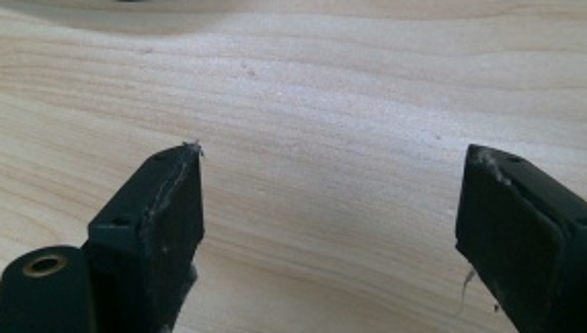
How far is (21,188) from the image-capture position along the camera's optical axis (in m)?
0.161

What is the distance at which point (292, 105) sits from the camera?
0.168 m

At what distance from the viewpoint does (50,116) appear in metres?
0.167

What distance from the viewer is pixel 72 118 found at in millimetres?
167

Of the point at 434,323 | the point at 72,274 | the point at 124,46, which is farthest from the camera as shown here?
the point at 124,46

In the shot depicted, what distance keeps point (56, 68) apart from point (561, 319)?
0.588 ft

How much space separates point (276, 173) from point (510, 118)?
0.091 meters

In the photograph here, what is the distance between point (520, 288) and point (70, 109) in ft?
0.521

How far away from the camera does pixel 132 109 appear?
0.168 meters

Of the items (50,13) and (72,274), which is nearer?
(72,274)

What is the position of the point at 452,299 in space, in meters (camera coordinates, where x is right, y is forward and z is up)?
(0.054, 0.152, -0.045)

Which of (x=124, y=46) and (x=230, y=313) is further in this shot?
(x=124, y=46)

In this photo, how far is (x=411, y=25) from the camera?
0.577ft

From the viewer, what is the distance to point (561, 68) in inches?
6.77

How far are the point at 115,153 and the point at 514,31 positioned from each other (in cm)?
16.1

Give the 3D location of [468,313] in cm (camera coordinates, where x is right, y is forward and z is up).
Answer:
(5.9, 15.1, -5.0)

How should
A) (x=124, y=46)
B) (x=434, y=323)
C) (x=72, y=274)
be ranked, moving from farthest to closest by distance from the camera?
(x=124, y=46) > (x=434, y=323) > (x=72, y=274)

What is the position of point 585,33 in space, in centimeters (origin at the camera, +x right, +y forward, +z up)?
(11.7, 17.5, 5.3)

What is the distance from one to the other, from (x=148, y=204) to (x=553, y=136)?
15.3 centimetres

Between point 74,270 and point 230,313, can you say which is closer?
point 74,270

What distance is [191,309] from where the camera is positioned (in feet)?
0.497

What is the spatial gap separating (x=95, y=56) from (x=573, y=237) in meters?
0.168

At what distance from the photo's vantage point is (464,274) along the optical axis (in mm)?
154
